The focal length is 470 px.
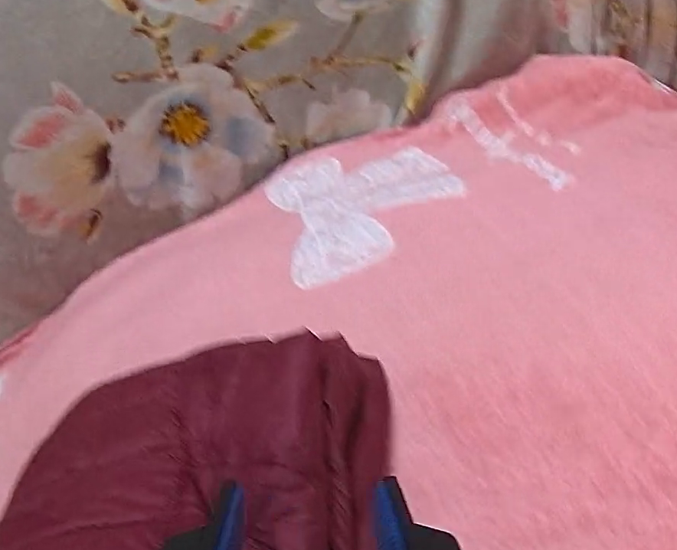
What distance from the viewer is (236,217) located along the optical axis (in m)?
0.66

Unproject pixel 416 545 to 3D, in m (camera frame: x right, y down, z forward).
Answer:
(0.016, 0.052, 0.081)

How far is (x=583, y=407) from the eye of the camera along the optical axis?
24.7 cm

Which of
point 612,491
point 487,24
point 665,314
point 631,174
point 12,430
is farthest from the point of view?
point 487,24

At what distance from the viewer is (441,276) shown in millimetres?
401

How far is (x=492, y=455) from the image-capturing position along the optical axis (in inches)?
9.74

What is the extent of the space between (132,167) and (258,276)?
264mm

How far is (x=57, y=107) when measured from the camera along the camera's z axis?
19.58 inches

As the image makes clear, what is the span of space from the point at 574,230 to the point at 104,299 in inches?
22.64

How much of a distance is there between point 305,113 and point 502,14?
13.18 inches

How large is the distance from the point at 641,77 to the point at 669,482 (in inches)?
24.92

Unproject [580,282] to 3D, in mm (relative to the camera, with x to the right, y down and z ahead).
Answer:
(186, -2, 333)

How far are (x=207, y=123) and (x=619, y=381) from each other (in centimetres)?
56.6

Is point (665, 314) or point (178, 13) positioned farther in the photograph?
point (178, 13)

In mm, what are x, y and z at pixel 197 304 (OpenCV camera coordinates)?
(-155, 30, 507)

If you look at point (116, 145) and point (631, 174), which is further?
point (116, 145)

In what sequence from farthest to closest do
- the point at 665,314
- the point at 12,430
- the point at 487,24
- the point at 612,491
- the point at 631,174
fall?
the point at 487,24 > the point at 12,430 > the point at 631,174 > the point at 665,314 > the point at 612,491

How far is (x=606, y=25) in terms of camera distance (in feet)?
1.98

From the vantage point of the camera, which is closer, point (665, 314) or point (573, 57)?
point (665, 314)

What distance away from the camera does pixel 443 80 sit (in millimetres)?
652

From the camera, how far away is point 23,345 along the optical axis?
0.65 meters

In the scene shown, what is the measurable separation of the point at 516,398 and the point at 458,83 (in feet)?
1.75

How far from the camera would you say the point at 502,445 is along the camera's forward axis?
25.0 cm
